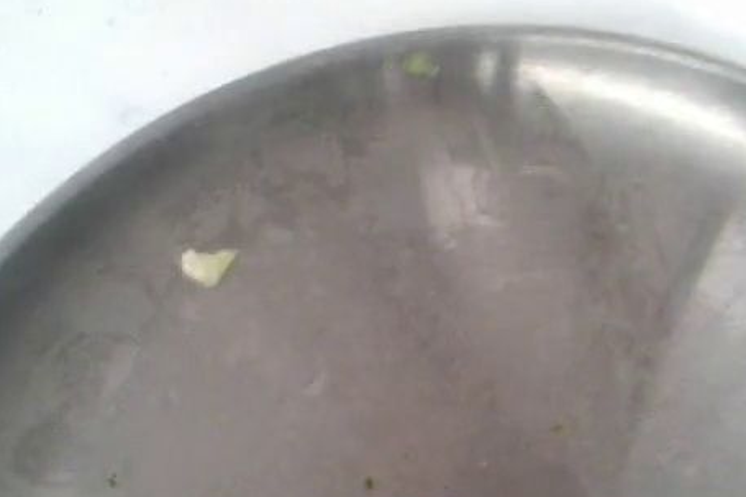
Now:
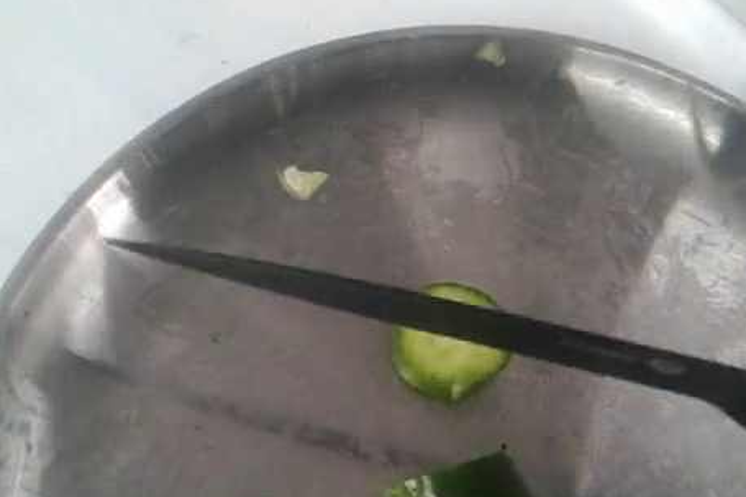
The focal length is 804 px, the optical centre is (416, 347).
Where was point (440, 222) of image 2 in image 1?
[382, 285]
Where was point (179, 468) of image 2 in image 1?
out of view
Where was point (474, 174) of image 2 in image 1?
[420, 217]
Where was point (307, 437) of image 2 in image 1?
out of view
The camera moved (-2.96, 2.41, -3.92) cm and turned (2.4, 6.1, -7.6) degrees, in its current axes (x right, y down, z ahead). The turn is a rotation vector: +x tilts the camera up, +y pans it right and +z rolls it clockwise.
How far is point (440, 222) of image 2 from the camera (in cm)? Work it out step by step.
Same point in image 1: (382, 285)
Lens distortion: small
Without the rotation = (382, 285) rotated by (-2.4, -6.1, 7.6) degrees = (302, 309)
Shift in x = 302 - 440 = -138 px
Pixels from centre = 302 - 416 = -114 px
Depth = (focal length * move right - pixels from centre * move ahead) / shift = (804 * (-2.96) - (-114) * (-3.92)) / (-138) = (-2379.84 - 446.88) / (-138) = -2826.72 / (-138) = 20.5 cm
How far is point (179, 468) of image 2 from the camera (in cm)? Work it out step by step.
Same point in image 1: out of view, so can't triangulate
Depth by eye ≈ 17.0 cm
